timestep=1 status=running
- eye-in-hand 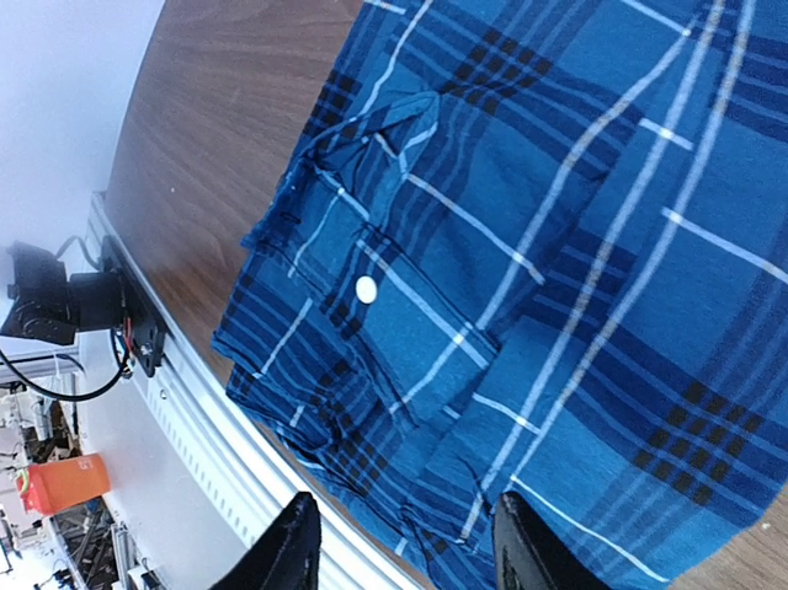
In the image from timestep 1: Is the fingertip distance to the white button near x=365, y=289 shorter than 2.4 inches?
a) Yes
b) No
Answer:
b
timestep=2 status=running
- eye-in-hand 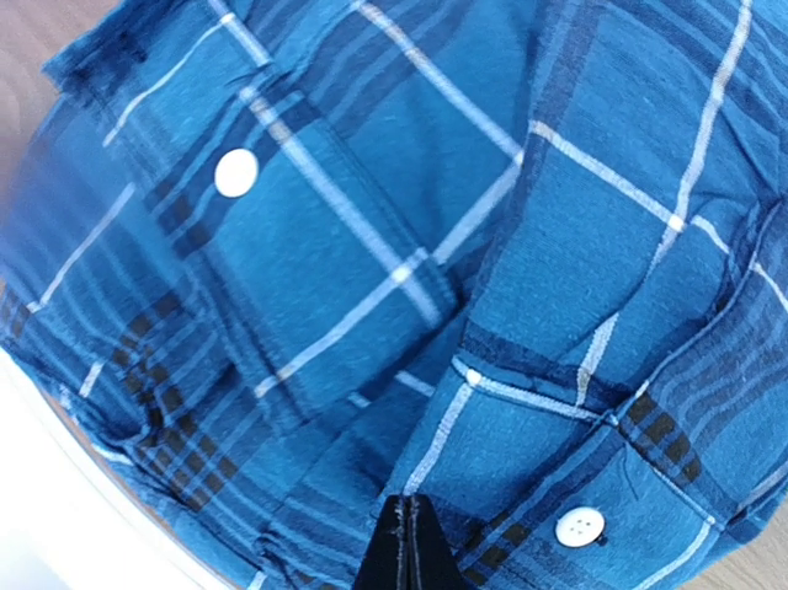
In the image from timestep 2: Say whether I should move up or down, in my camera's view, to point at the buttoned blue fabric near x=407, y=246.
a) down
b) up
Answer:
b
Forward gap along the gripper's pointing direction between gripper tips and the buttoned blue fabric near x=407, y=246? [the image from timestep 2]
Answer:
1.2 inches
